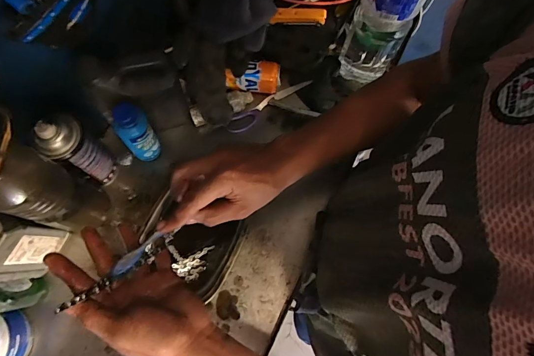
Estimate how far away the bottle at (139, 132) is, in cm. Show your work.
Opposite edges: (115, 105), (157, 158)
True size: about 11.0 cm
Apparent size = sqrt((157 - 115)^2 + (158 - 105)^2) = 68 px
Focal length: about 340 px
Distance from the camera = focal length * true size / apparent size = 340 * 11.0 / 68 = 55.0 cm
